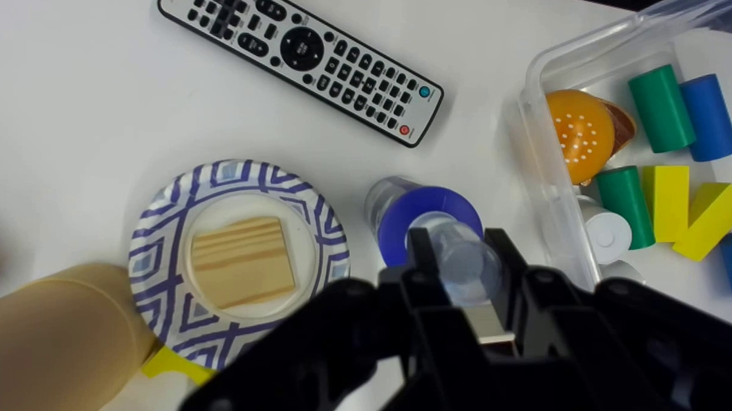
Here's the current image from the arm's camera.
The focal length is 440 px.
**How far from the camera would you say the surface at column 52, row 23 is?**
Somewhere near 12.6 in.

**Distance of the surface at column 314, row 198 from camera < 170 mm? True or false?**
False

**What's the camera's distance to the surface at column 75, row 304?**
It's roughly 10.6 in from the lens.

